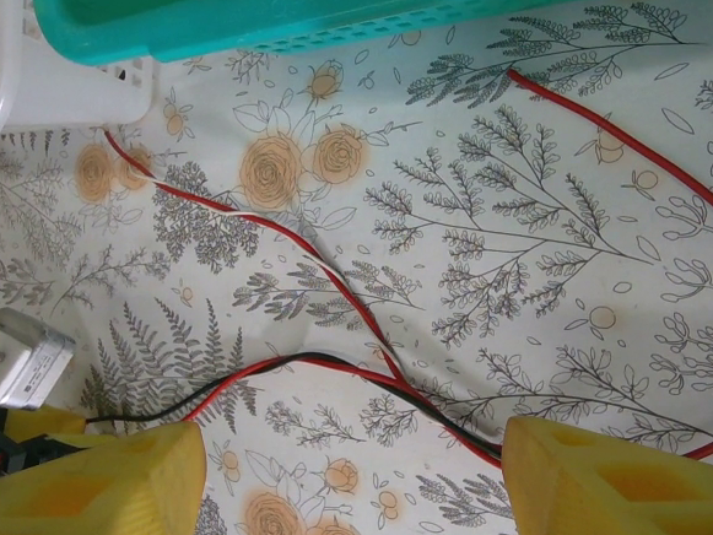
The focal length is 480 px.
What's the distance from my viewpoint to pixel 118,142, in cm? 30.8 cm
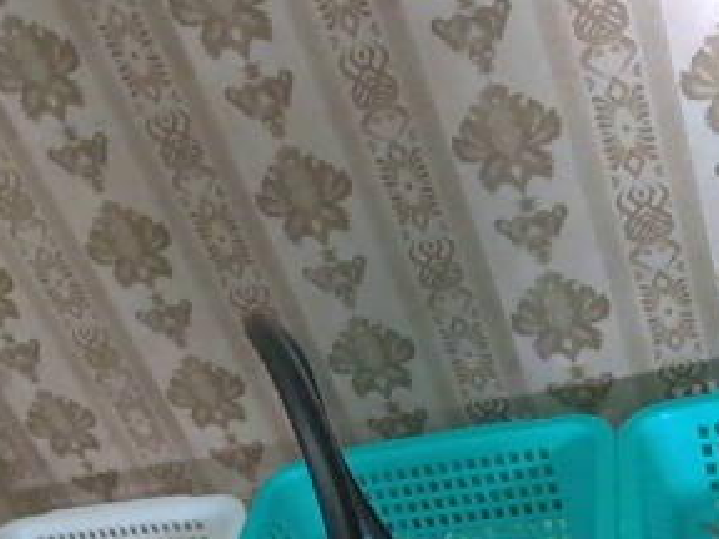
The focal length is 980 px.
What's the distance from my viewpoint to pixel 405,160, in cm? 64.5 cm
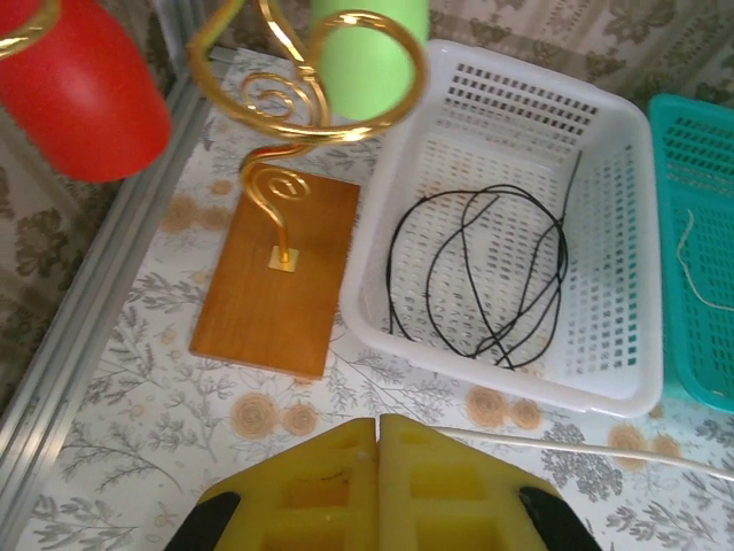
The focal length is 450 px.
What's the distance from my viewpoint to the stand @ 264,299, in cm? 41.9 cm
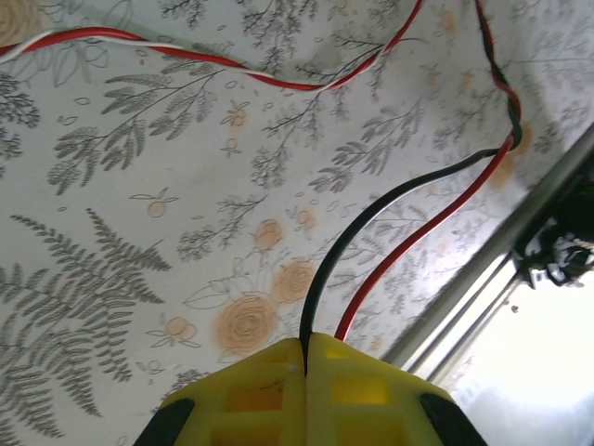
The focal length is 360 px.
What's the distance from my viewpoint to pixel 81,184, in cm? 16.5 cm
